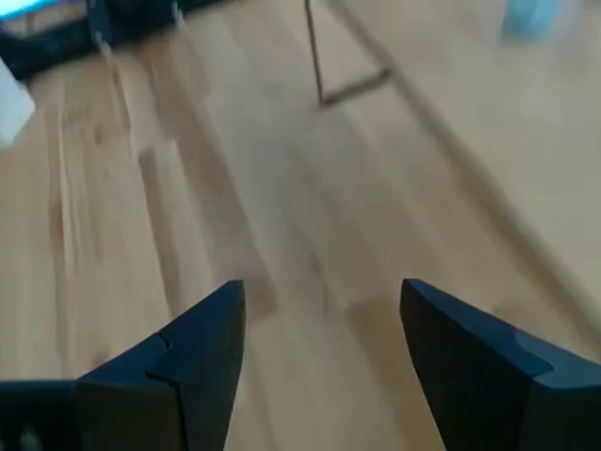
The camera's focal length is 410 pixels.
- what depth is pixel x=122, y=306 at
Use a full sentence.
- The distance between the lens and pixel x=122, y=306 is 34.4 cm.
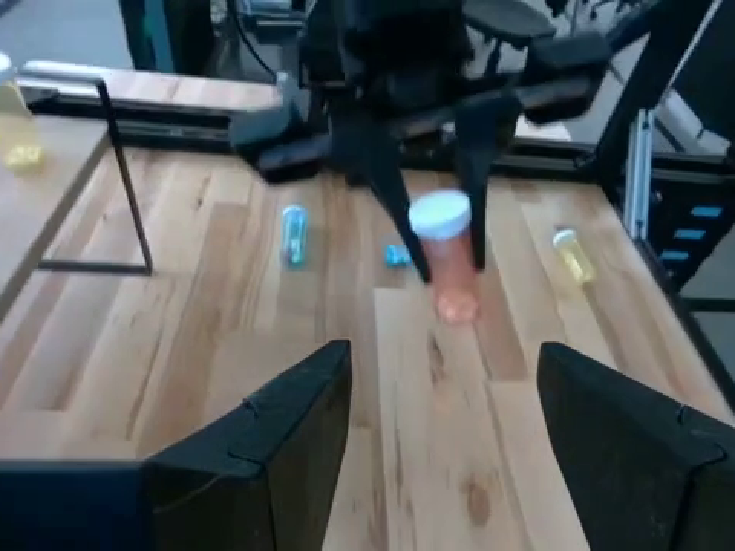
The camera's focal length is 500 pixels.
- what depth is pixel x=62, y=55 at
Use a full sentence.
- The distance between the lens and pixel x=62, y=55 is 239.7 cm.
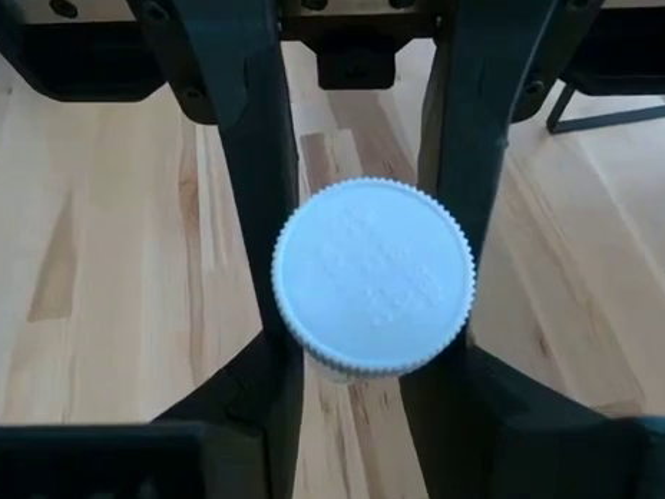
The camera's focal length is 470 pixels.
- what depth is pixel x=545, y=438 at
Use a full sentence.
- The distance between the lens and pixel x=545, y=438 is 5.1 cm.
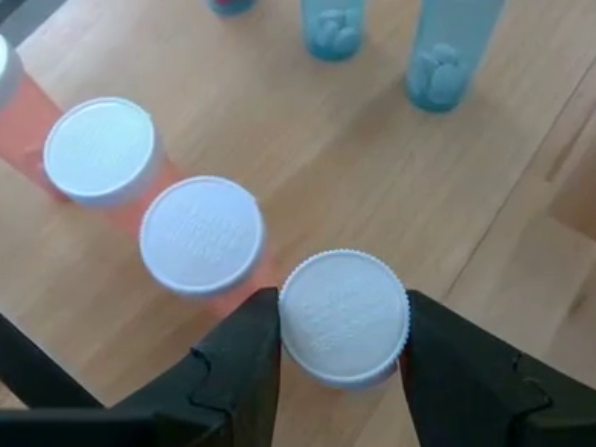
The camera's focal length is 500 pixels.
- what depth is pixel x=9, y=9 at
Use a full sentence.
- The distance between the lens and pixel x=9, y=9 is 150.2 cm.
